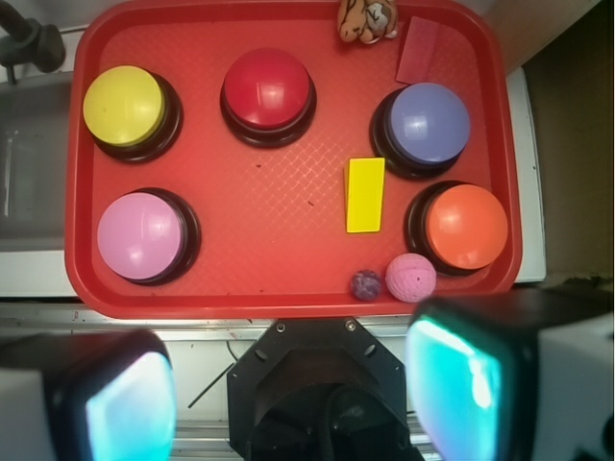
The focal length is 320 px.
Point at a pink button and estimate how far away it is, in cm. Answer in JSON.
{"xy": [141, 234], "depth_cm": 24.5}
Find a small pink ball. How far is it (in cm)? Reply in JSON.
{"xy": [410, 279], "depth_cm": 24.8}
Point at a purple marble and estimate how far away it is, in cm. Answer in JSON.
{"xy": [366, 284], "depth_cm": 26.1}
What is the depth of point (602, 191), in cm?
23.7
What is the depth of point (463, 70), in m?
0.299
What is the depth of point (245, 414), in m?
0.255
